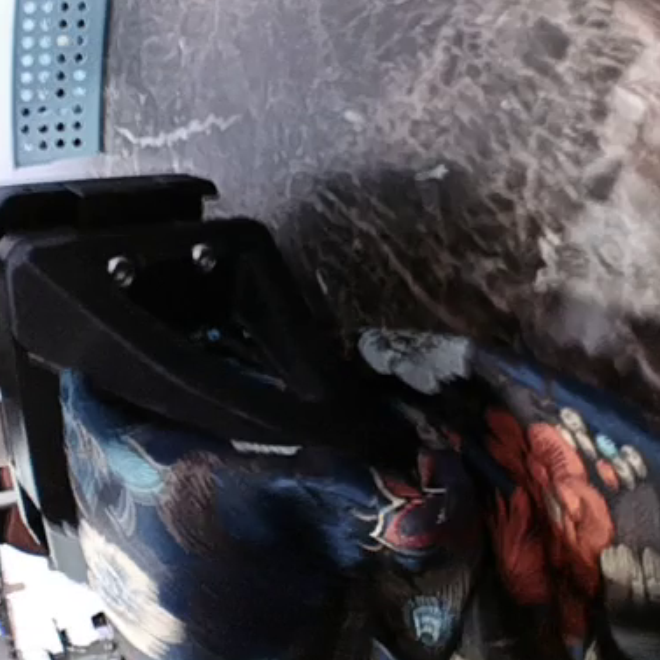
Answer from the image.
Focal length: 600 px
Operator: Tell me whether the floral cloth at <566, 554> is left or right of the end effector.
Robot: right
